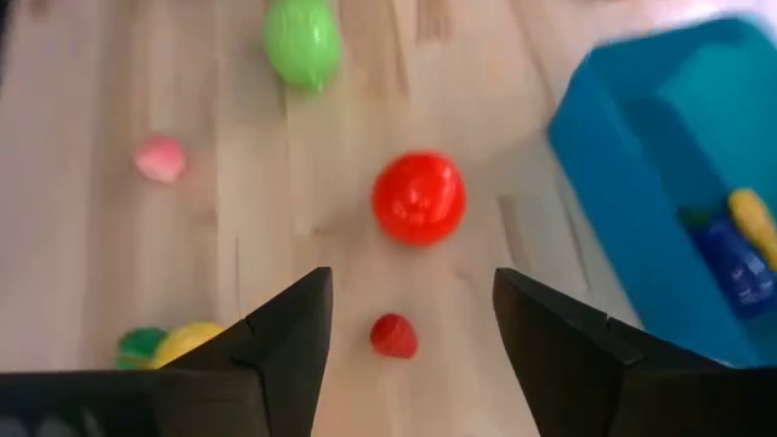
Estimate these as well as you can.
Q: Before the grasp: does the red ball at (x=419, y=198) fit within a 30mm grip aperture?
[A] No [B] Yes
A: [A] No
